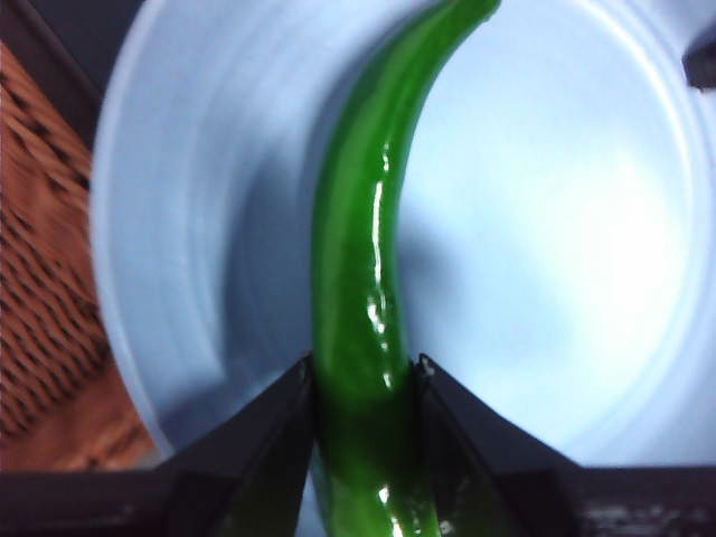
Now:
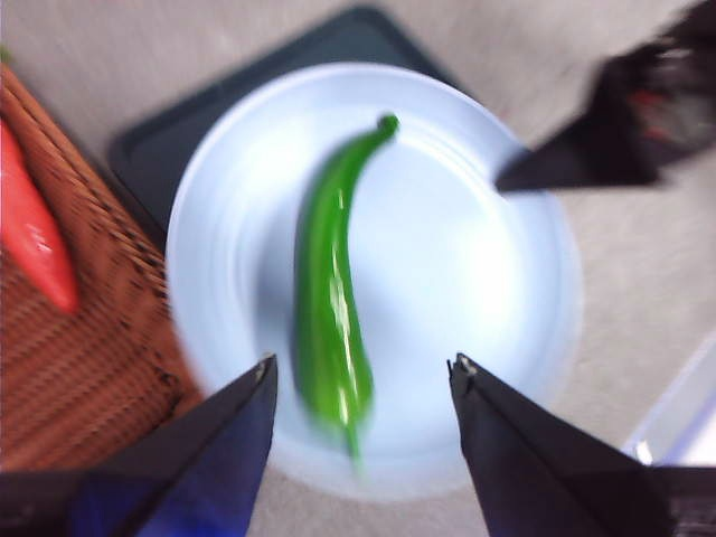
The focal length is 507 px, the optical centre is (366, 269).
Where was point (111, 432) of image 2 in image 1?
[11, 389]
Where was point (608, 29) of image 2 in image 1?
out of view
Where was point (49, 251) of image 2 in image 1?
out of view
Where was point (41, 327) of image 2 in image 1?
out of view
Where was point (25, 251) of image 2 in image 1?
out of view
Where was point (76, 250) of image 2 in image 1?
out of view
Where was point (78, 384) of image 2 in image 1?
out of view
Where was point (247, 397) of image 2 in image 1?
on the gripper
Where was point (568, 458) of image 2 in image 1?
on the gripper
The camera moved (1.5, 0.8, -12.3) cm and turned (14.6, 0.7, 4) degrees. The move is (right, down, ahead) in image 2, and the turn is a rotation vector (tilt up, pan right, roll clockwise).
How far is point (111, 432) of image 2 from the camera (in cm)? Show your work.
Match in image 1: (11, 389)
Lens distortion: small
Without the rotation = (11, 389) rotated by (-14.6, -0.7, -4) degrees = (-23, 569)
Parallax in y = 569 − 432 = 137 px
Pixels from centre = 569 − 269 = 300 px
Depth = (focal length × move down − pixels from centre × move ahead) / parallax = (507 × 0.8 − 300 × (-12.3)) / 137 = (405.6 − (-3690)) / 137 = 4095.6 / 137 = 29.9 cm
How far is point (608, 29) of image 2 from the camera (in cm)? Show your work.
Match in image 1: out of view, so can't triangulate
Estimated depth ≈ 51.1 cm
